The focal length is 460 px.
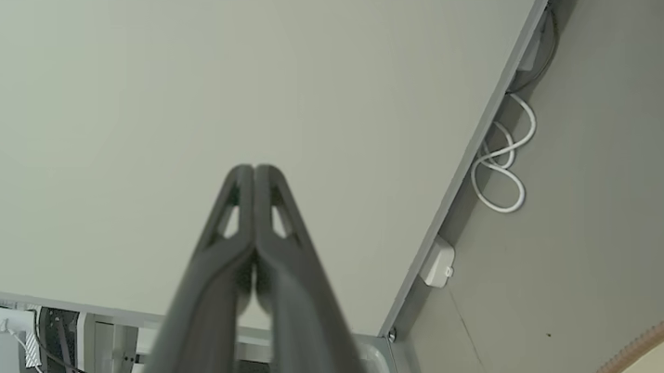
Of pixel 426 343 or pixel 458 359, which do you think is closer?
pixel 458 359

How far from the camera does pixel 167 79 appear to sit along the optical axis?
695mm

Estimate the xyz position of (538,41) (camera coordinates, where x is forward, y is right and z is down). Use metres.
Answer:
(0.800, 0.340, -0.244)

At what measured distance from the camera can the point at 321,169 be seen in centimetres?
83.4

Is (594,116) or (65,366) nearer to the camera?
(594,116)

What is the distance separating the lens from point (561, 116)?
765 mm

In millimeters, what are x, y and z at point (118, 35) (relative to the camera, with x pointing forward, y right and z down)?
(644, -327, -232)

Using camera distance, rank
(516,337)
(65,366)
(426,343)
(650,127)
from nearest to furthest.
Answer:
(650,127), (516,337), (426,343), (65,366)

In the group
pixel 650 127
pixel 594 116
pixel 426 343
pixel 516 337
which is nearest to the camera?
pixel 650 127

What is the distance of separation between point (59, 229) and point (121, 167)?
199 mm

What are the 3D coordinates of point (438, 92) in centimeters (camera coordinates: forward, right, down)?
(78.7, 17.4, -15.8)

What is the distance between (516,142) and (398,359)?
1.994 ft

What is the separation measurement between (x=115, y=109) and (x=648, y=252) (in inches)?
30.30

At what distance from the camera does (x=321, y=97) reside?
0.758 meters

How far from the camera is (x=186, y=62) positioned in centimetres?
68.5

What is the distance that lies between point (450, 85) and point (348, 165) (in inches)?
8.59

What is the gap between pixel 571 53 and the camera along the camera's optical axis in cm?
76.0

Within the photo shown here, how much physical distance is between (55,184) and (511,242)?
81.4cm

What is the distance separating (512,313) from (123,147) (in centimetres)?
71.2

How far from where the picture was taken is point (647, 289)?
596 millimetres

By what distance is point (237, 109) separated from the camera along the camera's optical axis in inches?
29.29

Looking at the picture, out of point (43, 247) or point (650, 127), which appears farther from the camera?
point (43, 247)

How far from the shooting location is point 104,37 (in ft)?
2.105
